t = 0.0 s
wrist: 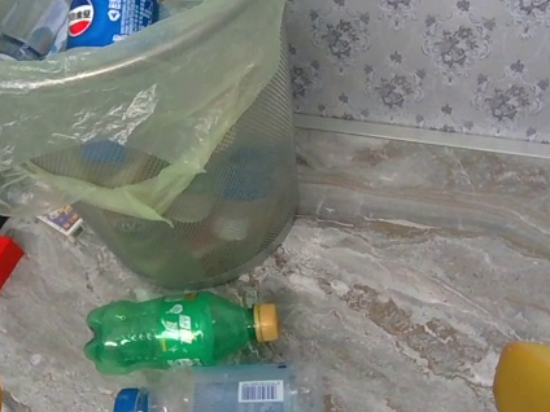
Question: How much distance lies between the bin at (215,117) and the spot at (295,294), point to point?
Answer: 0.231 metres.

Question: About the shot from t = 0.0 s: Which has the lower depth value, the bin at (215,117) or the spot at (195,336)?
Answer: The bin at (215,117).

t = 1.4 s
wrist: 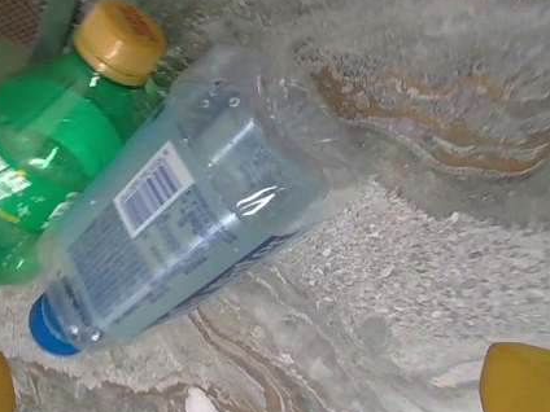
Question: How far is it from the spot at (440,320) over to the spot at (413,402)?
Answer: 0.032 metres.

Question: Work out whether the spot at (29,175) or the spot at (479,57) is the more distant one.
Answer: The spot at (29,175).

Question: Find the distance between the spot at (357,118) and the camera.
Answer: 0.174 metres.

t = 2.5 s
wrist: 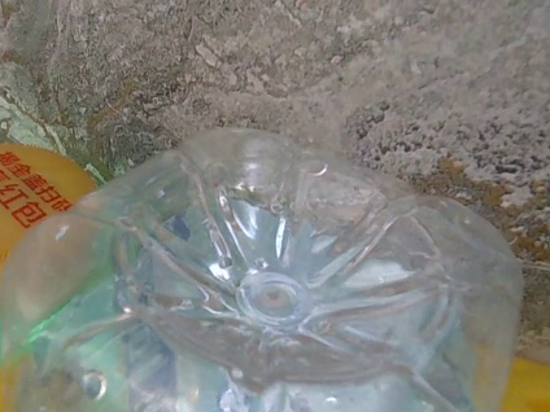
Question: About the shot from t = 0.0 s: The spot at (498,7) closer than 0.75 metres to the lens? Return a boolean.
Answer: True

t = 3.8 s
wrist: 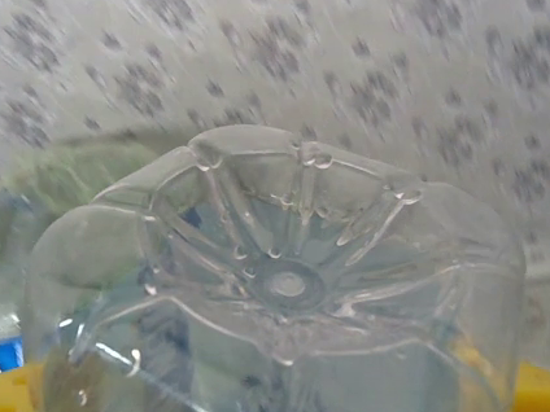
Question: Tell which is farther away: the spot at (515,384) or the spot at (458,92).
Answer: The spot at (458,92).

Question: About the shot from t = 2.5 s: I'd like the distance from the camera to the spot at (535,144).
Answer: 0.071 metres.

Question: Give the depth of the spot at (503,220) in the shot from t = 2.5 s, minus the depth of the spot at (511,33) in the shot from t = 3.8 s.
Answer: -0.278 metres.

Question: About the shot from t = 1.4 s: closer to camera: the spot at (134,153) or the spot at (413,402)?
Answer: The spot at (134,153).

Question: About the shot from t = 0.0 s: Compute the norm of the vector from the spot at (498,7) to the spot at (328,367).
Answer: 0.353 metres.

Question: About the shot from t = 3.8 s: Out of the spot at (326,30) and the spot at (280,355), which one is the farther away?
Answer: The spot at (326,30).

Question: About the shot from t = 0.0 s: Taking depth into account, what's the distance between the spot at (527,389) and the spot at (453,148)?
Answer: 0.500 metres.

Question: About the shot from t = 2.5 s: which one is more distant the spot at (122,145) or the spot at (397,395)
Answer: The spot at (122,145).

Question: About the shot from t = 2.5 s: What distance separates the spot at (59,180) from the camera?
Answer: 0.090 metres.

